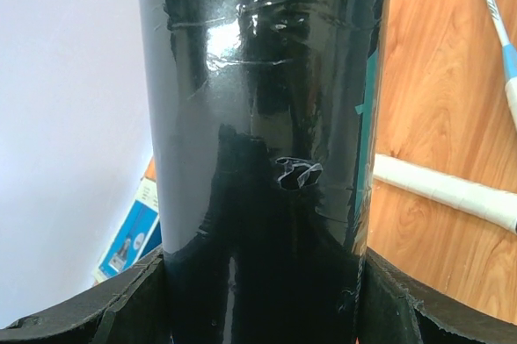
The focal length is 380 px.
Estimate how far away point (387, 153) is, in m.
0.41
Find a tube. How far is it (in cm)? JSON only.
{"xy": [264, 58], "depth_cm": 8.1}
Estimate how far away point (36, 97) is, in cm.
61.6
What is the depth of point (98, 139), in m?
0.69
